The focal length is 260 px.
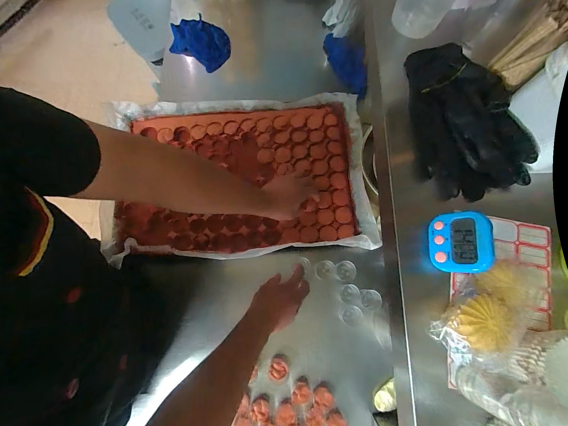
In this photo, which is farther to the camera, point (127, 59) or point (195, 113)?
point (127, 59)

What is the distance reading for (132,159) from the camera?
0.337 meters

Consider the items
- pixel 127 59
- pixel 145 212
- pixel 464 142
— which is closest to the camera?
pixel 464 142

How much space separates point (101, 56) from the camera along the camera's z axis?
5.823 feet

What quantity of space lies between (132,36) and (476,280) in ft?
5.022

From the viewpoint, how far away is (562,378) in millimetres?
239

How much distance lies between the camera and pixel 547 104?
0.306 metres

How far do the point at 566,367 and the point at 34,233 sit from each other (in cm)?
50.6

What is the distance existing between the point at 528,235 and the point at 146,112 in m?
0.817

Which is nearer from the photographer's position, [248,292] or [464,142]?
[464,142]

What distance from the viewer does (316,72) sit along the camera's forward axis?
3.776ft

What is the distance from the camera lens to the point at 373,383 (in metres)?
0.599

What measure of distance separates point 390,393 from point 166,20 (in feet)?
5.055

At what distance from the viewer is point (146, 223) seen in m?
0.621

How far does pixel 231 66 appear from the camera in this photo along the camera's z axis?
1163mm

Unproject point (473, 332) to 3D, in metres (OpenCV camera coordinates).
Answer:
(0.198, 0.126, 0.273)

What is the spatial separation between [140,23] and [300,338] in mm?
1440

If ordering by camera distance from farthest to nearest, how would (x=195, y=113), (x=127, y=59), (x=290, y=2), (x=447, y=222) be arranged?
1. (x=127, y=59)
2. (x=290, y=2)
3. (x=195, y=113)
4. (x=447, y=222)

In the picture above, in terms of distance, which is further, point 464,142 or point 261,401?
point 261,401

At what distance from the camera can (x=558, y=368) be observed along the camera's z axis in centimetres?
24.6

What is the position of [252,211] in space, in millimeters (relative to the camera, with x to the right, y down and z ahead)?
(-64, -3, 516)

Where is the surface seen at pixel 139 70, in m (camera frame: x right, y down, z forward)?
(-0.989, -0.974, 1.782)

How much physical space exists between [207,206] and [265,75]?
1007 mm
